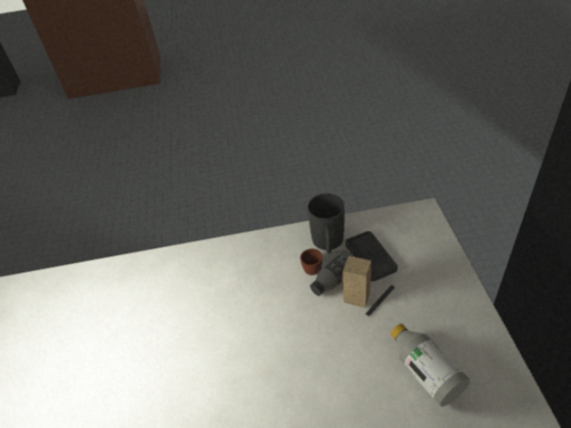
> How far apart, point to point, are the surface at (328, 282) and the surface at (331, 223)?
5 in
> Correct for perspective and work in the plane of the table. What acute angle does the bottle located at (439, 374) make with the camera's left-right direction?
58 degrees
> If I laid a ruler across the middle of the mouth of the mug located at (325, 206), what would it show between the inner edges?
3 in
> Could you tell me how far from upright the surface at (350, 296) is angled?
0 degrees
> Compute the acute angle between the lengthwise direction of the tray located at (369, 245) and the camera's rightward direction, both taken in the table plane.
67 degrees
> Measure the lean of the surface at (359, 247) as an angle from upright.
89 degrees
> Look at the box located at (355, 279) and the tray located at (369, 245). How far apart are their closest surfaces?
1 in
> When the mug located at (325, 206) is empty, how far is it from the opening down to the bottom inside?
4 in
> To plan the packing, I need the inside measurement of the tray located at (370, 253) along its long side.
4 in
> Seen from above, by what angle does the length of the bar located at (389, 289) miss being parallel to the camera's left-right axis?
48 degrees
